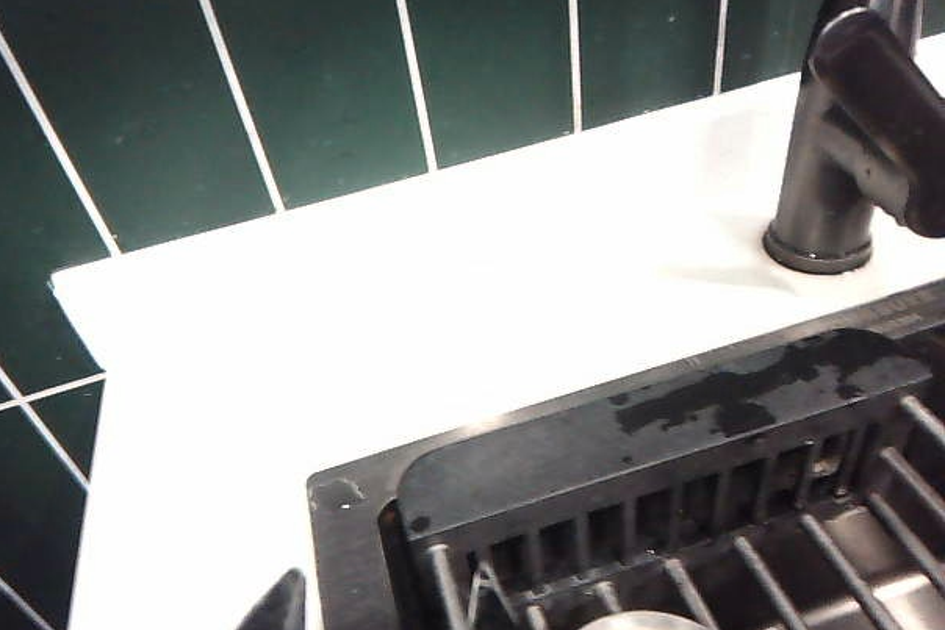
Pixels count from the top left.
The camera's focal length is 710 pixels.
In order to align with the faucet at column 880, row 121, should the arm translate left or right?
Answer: Should be right.
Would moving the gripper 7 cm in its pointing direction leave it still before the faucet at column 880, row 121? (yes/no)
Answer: Yes
